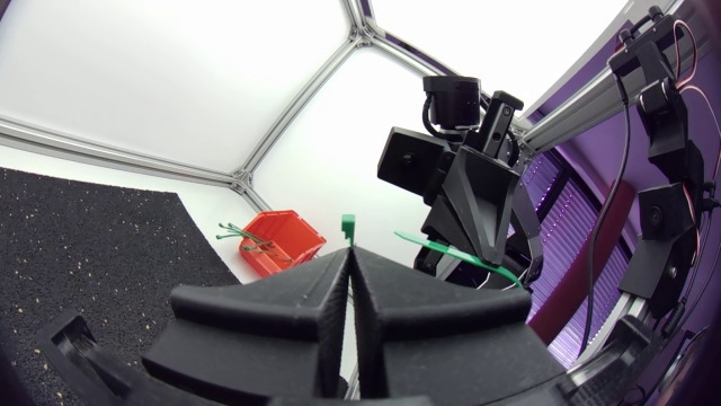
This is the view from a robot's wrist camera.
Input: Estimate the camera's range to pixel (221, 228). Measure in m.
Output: Approximately 0.604 m
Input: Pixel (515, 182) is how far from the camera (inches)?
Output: Approximately 5.8 in
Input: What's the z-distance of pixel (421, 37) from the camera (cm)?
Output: Approximately 70.3 cm
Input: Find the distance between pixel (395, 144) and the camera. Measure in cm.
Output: Approximately 20.1 cm
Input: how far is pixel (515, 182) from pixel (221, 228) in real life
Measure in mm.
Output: Approximately 651 mm
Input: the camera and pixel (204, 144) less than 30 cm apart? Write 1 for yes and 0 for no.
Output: 0
